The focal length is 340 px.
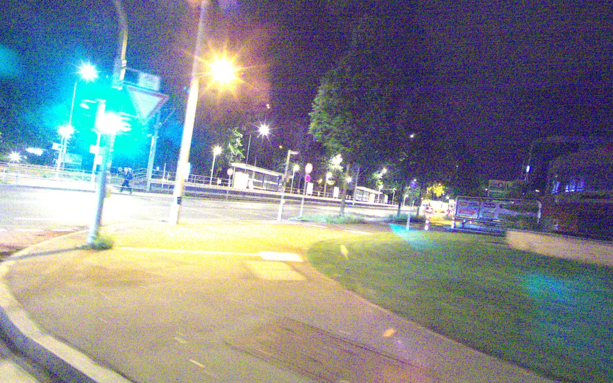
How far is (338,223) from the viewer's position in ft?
67.6

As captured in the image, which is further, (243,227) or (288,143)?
(288,143)

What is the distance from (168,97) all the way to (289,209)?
23.6 m

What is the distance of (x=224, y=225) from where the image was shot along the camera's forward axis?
13.1 metres

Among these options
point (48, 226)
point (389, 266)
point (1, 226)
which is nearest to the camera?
point (389, 266)

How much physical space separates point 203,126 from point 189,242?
163 feet

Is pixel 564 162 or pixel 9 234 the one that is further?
pixel 564 162

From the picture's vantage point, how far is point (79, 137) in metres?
43.6

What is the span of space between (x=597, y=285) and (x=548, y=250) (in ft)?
6.31

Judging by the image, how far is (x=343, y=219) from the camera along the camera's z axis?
21.7 m

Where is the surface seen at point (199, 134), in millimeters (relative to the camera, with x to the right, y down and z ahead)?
(-17673, -9133, 55944)

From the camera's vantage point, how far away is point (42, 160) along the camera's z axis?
51.5m

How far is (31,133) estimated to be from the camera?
40.0 meters

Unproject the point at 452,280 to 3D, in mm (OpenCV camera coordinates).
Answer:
(2398, 1418, 5587)

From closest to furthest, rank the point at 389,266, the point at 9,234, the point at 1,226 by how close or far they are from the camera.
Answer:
the point at 389,266
the point at 9,234
the point at 1,226

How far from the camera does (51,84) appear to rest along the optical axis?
40374mm

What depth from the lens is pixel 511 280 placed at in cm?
541

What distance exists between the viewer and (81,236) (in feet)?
25.5

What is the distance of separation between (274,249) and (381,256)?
8.79ft

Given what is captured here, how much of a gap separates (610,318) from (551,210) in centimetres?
6146

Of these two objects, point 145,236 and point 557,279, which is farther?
point 145,236

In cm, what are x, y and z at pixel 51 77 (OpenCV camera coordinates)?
(-3052, -1308, 4026)

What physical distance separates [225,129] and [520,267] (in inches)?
2050
